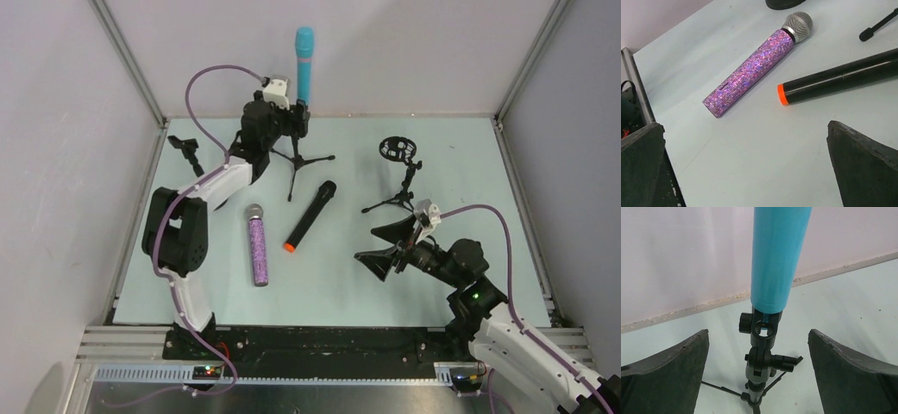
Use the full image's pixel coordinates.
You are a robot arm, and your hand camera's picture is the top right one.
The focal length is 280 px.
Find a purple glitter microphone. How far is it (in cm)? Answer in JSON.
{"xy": [755, 65], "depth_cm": 45.9}
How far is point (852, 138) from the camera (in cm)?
11.6
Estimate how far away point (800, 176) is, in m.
0.345
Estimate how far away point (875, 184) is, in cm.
9.5
